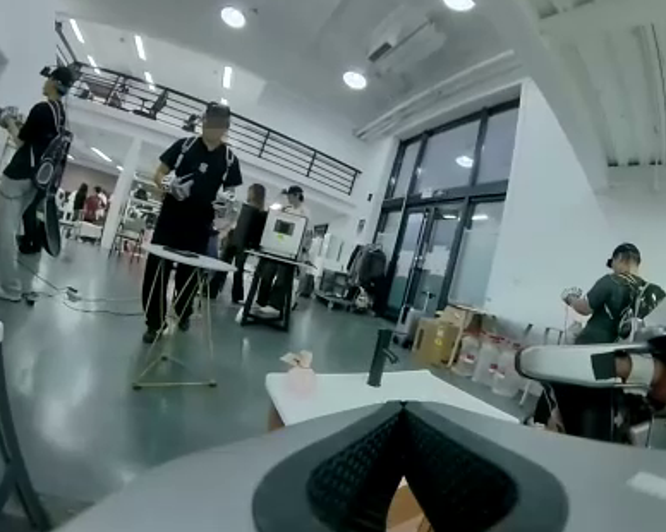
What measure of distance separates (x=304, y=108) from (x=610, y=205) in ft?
21.409

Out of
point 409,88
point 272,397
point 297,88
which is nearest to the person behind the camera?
point 272,397

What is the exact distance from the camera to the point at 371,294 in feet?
16.843

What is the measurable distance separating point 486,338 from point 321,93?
6.678m

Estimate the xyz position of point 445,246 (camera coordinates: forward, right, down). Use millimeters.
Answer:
(4119, 1896, -359)

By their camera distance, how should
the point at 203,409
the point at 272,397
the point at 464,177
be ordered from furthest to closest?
the point at 464,177
the point at 203,409
the point at 272,397

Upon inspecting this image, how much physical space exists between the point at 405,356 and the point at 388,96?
5.880m

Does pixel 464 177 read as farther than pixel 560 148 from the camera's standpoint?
Yes

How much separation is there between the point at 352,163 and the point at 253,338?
5.575 meters

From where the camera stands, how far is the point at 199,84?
5.844 metres

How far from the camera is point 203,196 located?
5.825 feet

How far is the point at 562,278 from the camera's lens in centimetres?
205.7

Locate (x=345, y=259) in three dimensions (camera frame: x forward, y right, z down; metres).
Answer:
(6.143, 0.296, -0.145)

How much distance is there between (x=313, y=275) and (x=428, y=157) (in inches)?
145.47

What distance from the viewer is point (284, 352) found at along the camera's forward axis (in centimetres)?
209.8

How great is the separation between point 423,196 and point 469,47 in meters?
2.995

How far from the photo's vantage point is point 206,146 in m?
1.716

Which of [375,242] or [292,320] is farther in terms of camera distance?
[375,242]

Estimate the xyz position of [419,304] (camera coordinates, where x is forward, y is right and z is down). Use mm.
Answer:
(4337, 1510, 683)

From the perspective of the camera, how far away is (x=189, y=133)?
516.3 cm

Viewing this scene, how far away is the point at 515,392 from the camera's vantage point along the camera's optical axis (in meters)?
1.842

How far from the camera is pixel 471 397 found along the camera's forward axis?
708mm

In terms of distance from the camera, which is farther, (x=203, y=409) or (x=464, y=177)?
(x=464, y=177)
